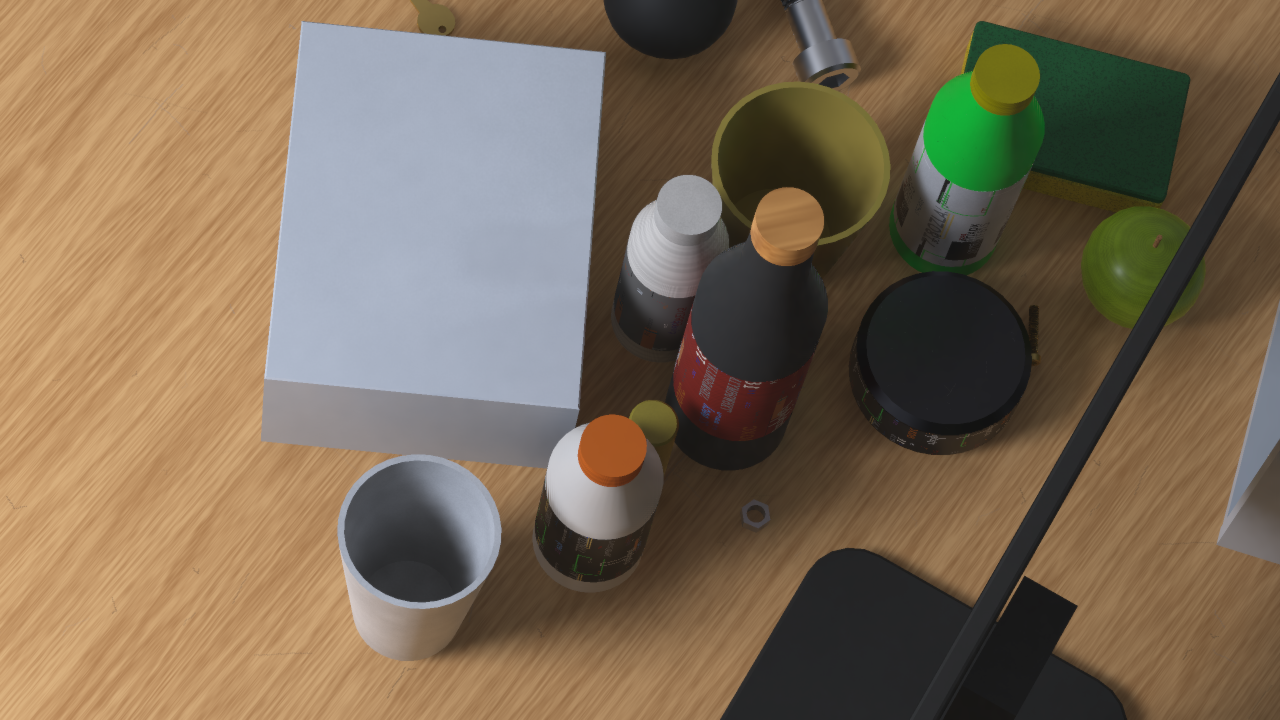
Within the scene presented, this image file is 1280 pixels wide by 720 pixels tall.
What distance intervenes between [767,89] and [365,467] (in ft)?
0.859

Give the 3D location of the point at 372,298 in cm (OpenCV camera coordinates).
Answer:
(-12.4, -2.8, 199.1)

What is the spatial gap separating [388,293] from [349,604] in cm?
14.9

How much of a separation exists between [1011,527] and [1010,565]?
50.3 centimetres

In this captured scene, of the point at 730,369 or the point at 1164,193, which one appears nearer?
the point at 730,369

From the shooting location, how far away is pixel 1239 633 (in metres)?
2.060

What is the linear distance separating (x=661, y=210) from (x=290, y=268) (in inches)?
6.92

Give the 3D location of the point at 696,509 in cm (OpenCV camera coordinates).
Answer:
(2.7, 7.1, 205.6)

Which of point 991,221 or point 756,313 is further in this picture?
point 991,221

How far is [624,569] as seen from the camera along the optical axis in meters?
2.018

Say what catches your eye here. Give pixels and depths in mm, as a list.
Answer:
- bottle (597, 504): 1945 mm
- can (940, 363): 2059 mm

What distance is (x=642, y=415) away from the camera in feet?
6.530

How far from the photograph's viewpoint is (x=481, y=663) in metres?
2.016

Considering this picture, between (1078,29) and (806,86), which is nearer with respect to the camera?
(806,86)

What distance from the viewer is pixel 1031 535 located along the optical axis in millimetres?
1573

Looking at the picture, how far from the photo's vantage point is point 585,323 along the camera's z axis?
78.66 inches

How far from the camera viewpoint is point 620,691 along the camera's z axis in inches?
79.44

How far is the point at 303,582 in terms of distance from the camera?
6.635 feet
